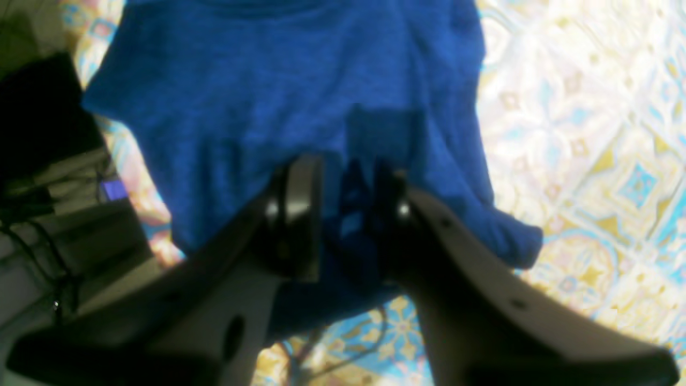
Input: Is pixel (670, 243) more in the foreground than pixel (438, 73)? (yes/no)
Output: No
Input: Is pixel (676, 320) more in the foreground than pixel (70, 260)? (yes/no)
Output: No
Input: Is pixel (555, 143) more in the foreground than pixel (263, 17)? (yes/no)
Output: No
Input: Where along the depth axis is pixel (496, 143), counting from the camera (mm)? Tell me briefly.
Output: The depth is 200 millimetres.
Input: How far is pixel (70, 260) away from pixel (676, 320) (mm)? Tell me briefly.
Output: Straight line: 465 millimetres.
